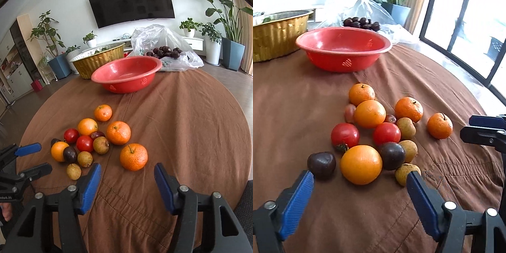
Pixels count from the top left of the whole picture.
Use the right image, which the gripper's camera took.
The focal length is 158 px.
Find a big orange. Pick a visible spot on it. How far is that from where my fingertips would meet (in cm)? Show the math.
Where the fingertips would meet: at (359, 173), depth ≈ 13.1 cm
Big orange: at (361, 165), depth ≈ 13.8 cm
Ahead = object depth - fingertip depth = 13.8 - 13.1 = 0.7 cm
Right of the fingertips ≈ 0.2 cm
Down from the fingertips ≈ -0.6 cm
Total distance = sqrt(ahead^2 + right^2 + down^2) = sqrt(0.7^2 + 0.2^2 + (-0.6)^2) = 0.9 cm
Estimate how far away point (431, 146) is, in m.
0.20
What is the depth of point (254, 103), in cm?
21.1
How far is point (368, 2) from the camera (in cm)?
38.8
